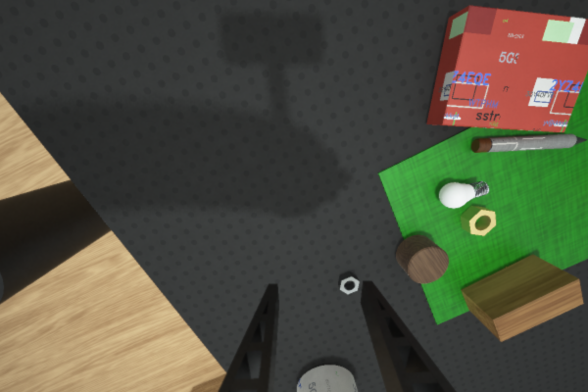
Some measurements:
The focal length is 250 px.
### Which horizontal and vertical shift centers the end effector on the block @ (522, 296)?
8.3 inches right / 3.7 inches down

### How far does the TCP still need to travel forward to reach the level of the cylinder @ (421, 259)?
3.9 inches

### Teleop check — nudging the hand 2.8 inches forward, would it still be short of the nut @ (482, 222)?
yes

### From where the fingers are now, what move reaches the bulb? Give all three directions.
5.4 inches right / 0.2 inches up / 4.4 inches forward

### where's the box @ (512, 69) from the tool tip, lateral vertical and depth
6.0 inches right / 4.1 inches up / 4.8 inches forward

### In which lateral direction, left or right, does the point at (420, 65) sit relative to the gripper?
right

### What distance along the pointing axis separates the jaws from the block @ (522, 296)?
3.5 inches

### Left or right of the gripper: the nut @ (348, 286)?
right

